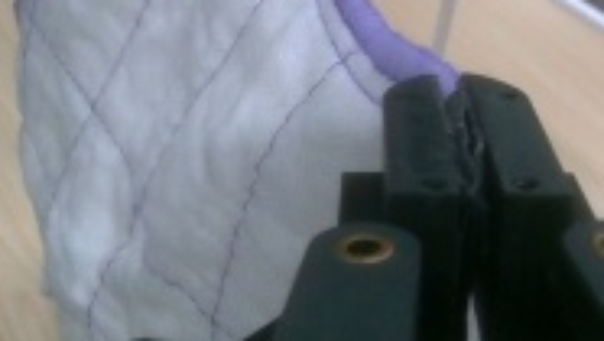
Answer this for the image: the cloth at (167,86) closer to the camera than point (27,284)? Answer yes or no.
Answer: Yes
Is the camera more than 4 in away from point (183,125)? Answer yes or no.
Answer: Yes
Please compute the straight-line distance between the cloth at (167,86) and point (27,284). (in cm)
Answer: 27.0
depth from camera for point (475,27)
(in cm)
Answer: 61.9
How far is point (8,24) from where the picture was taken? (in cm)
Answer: 55.8
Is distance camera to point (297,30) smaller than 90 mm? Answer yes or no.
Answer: No
